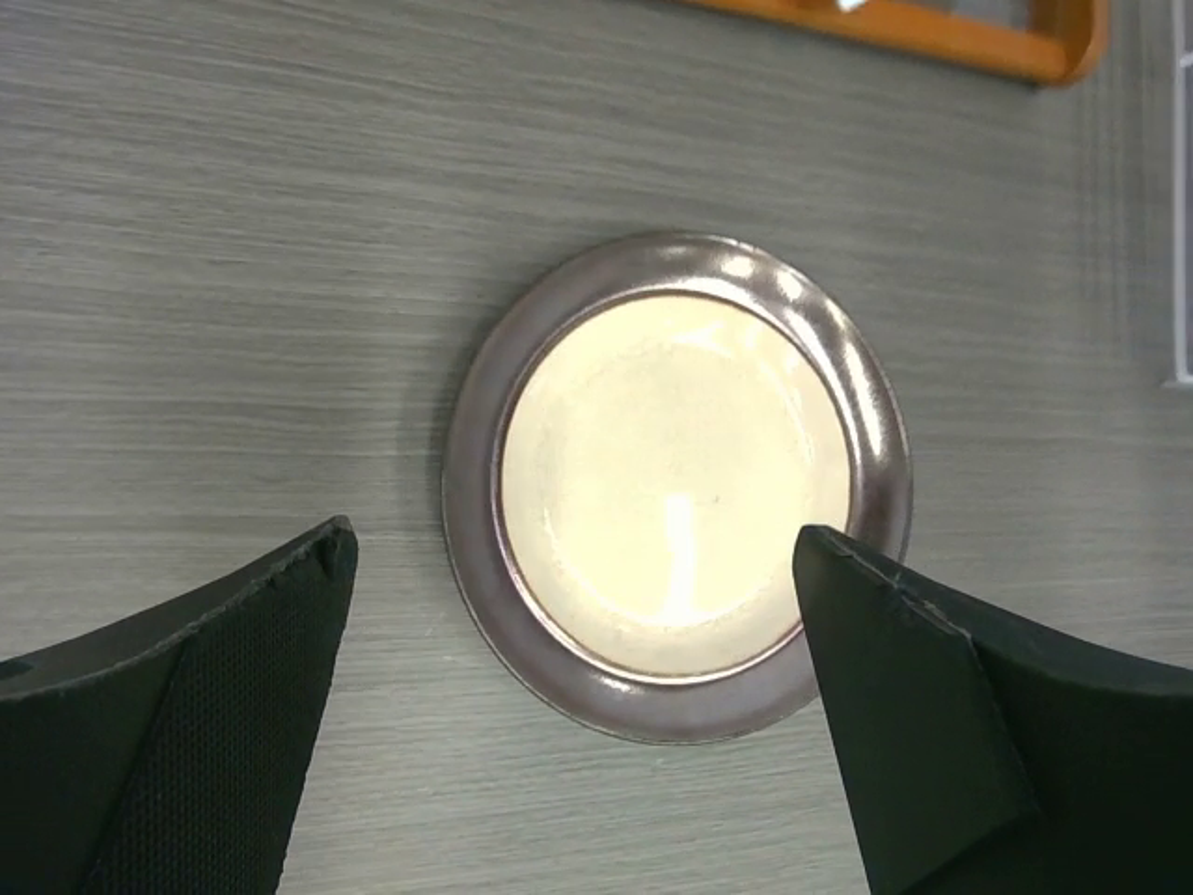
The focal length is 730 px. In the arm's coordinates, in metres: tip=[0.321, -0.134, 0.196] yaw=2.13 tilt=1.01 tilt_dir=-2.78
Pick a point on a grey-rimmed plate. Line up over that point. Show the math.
Grey-rimmed plate: pixel (630, 269)
Spot straight below the gripper: (474, 535)
Gap right in the picture ≈ 0.065 m
Gap up in the picture ≈ 0.114 m
Picture right, in the arm's axes = (cos(yaw), sin(yaw)) = (cos(2.13), sin(2.13)) = (-0.531, 0.848)
Picture up, in the arm's axes = (-sin(yaw), cos(yaw)) = (-0.848, -0.531)
Move = gap right × picture right + gap up × picture up = 0.065 × (-0.531, 0.848) + 0.114 × (-0.848, -0.531) = (-0.131, -0.005) m
New position = tip + move = (0.321, -0.134) + (-0.131, -0.005) = (0.190, -0.139) m
Length of the move = √((-0.131)² + (-0.005)²) = 0.131 m
Lined up to begin with (within 0.02 m)? 0.131 ≥ 0.02, so no
